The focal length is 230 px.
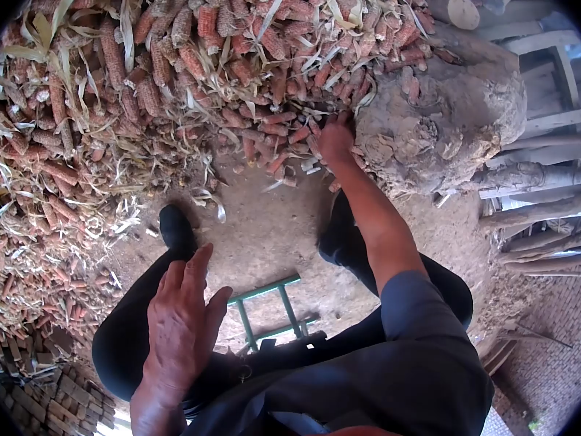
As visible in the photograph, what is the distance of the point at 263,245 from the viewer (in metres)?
0.712

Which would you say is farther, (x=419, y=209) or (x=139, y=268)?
(x=419, y=209)

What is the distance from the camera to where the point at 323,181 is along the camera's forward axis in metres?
0.673

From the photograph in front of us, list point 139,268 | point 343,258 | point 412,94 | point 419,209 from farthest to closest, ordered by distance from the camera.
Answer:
point 419,209 > point 139,268 > point 343,258 > point 412,94

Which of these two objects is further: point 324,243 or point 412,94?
point 324,243

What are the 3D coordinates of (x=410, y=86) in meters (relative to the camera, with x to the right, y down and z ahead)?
(0.281, -0.308, 0.403)

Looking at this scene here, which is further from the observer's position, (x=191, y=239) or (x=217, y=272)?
(x=217, y=272)

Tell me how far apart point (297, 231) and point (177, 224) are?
0.373 m

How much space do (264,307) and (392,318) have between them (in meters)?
0.612

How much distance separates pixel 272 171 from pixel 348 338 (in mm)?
489

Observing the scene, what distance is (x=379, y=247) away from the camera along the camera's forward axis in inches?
13.78

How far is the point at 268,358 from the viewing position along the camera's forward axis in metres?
0.460

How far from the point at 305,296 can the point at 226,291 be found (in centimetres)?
61.0

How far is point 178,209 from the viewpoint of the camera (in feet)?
1.898

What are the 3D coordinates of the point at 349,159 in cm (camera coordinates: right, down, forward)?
(13.7, -13.4, 49.3)

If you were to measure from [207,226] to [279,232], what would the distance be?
22.6 centimetres

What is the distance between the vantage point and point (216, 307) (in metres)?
0.231

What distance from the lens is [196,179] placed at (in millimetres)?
609

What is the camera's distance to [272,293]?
775mm

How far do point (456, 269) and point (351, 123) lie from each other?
0.987 metres

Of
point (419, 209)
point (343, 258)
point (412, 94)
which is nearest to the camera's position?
point (412, 94)

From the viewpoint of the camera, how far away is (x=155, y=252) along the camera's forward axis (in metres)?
0.649

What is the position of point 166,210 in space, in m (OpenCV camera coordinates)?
(-0.358, -0.022, 0.579)
